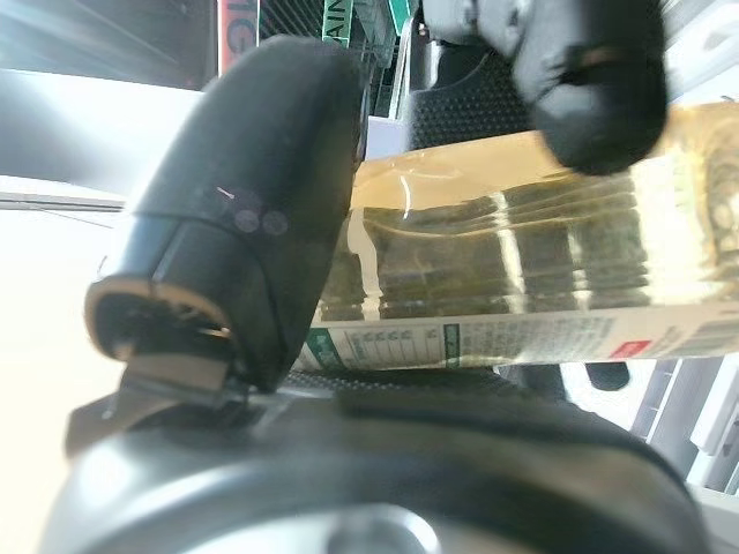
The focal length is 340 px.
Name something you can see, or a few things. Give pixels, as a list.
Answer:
- bottle [519,266]

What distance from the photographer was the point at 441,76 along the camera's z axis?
0.145 m

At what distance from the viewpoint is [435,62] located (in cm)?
14.5
